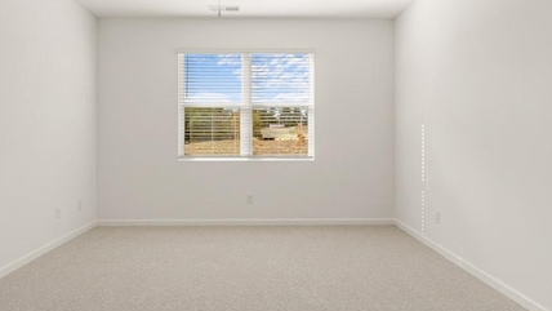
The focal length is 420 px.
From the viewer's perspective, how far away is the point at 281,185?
533 centimetres

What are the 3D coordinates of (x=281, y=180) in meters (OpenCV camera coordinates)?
(0.07, 0.30, 5.33)

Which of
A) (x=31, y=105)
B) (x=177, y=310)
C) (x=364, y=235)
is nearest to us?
(x=177, y=310)

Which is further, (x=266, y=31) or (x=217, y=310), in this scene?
(x=266, y=31)

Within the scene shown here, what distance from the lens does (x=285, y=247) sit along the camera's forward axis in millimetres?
4288

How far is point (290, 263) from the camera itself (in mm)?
3721

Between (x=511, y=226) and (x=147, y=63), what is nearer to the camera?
(x=511, y=226)

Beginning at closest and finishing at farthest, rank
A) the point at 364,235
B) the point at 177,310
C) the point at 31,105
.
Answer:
the point at 177,310, the point at 31,105, the point at 364,235

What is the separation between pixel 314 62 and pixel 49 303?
3855mm

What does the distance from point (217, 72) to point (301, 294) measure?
3.27m

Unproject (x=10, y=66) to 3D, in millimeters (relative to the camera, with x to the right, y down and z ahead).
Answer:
(-2200, -739, 3436)

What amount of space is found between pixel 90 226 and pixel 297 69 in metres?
3.20

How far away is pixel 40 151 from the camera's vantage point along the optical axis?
3917 mm

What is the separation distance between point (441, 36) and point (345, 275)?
93.9 inches

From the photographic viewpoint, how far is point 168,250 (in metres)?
4.11

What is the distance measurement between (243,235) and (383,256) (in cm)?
157

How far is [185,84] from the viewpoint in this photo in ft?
17.5

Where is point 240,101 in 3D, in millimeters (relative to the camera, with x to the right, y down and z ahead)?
(-460, -701, 5413)

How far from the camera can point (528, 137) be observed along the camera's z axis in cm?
277

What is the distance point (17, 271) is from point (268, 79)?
341cm

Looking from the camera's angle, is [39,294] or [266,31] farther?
[266,31]

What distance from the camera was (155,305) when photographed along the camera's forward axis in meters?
2.78

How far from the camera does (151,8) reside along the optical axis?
15.6ft
